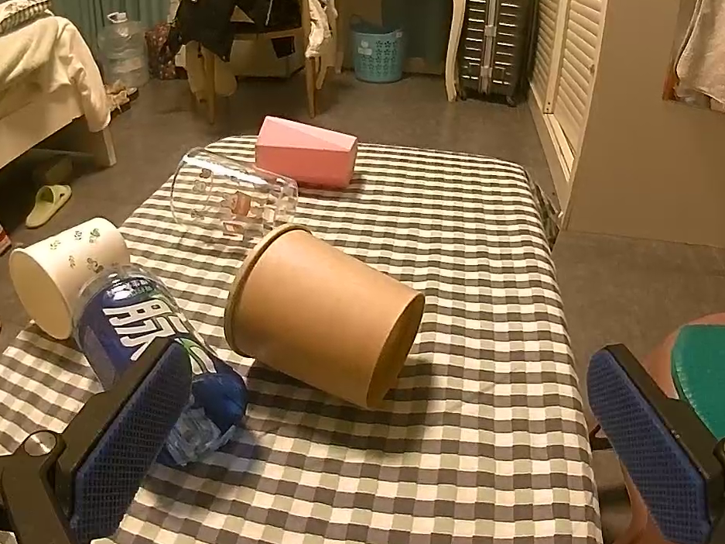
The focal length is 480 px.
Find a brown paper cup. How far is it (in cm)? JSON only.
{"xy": [312, 313], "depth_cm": 23.3}
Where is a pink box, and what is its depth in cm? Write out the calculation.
Position in the image: (316, 156)
Endpoints: (257, 142), (353, 166)
Size in pixels = sqrt((353 - 257)^2 + (166 - 142)^2) = 99 px
True size ≈ 9.9 cm
Depth = focal length * true size / size in pixels = 480 * 9.9 / 99 = 48.0 cm
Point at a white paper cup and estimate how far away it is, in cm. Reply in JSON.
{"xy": [49, 271], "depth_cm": 24.9}
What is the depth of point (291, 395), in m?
0.262
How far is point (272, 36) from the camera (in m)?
1.826
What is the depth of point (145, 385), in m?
0.081
